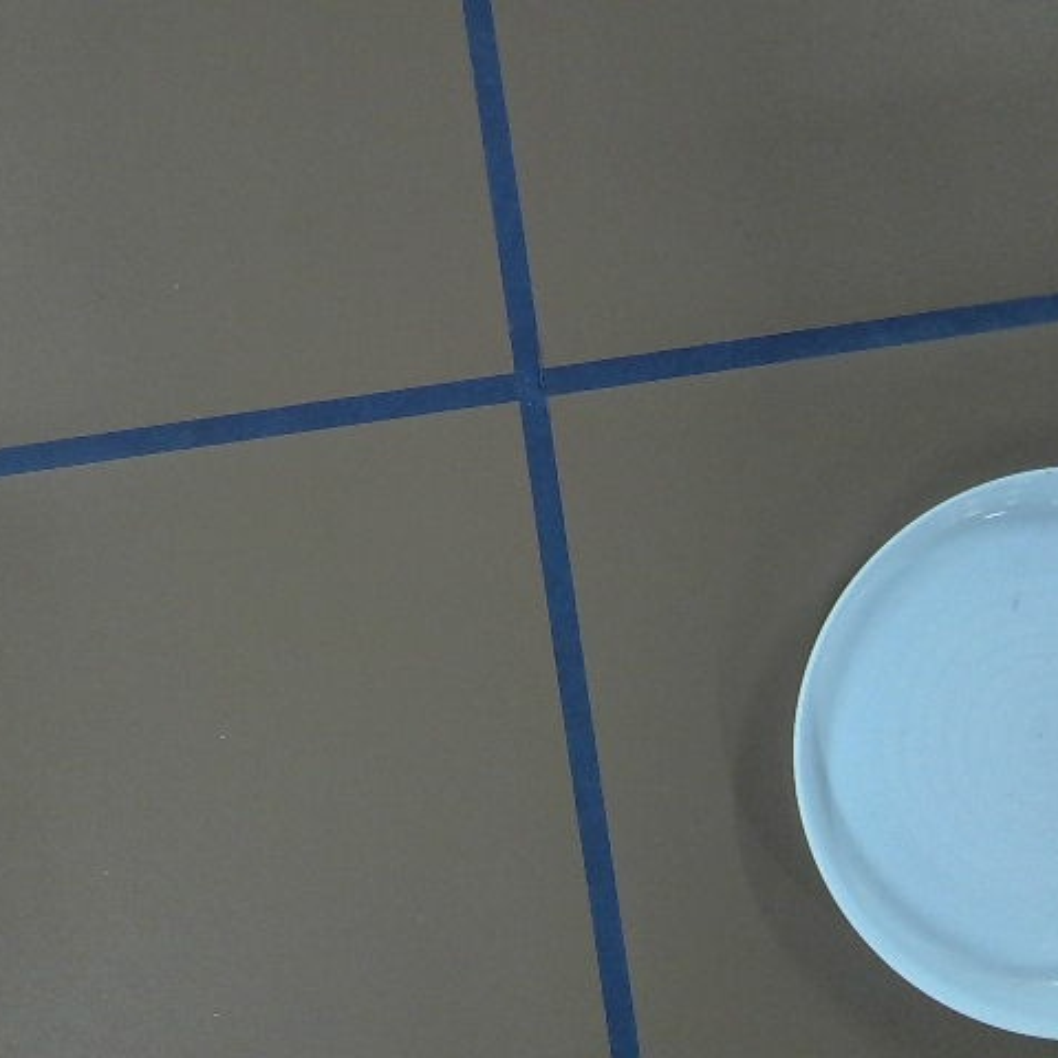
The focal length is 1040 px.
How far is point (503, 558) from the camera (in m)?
0.367
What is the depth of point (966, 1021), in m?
0.357
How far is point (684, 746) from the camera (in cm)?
36.3
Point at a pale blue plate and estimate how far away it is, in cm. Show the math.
Pixel: (995, 750)
Edge pixels: (970, 490), (970, 1017)
Span in the image = 1017 − 490 = 527 px
Real span ≈ 17.6 cm
Depth = focal length × real span ÷ span in the image = 1040 × 17.6 ÷ 527 = 34.7 cm
